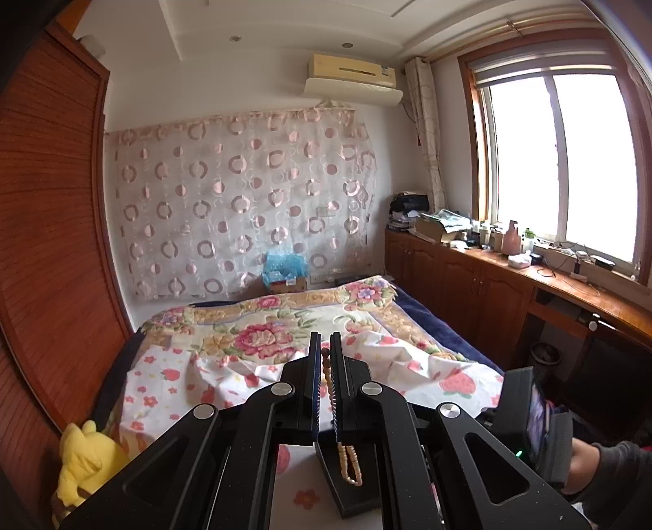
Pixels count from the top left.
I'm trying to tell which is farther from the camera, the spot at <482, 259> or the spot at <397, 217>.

The spot at <397, 217>.

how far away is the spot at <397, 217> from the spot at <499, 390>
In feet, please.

Approximately 6.5 feet.

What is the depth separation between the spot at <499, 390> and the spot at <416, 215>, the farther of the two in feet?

Approximately 5.3 feet.

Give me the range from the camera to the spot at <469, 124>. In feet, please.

Approximately 4.9 feet.

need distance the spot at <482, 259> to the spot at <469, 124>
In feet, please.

Approximately 3.8 feet.

